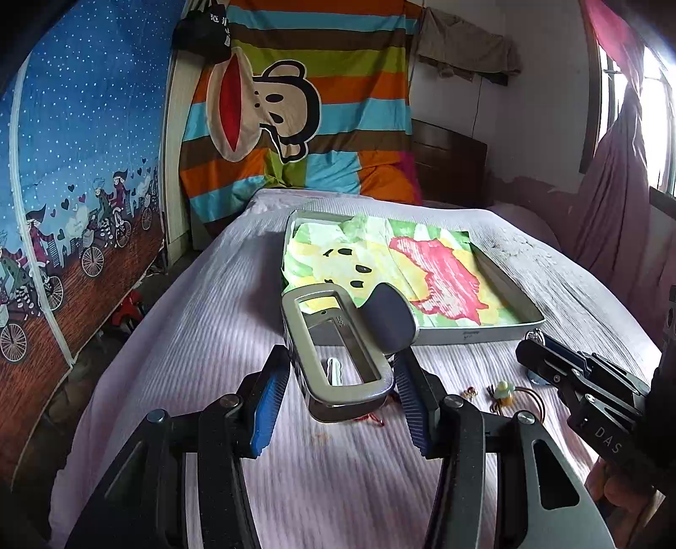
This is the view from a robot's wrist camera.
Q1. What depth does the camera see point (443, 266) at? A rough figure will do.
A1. 412 mm.

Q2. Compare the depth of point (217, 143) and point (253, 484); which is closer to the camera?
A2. Point (253, 484).

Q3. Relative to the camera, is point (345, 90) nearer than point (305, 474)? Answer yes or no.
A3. No.

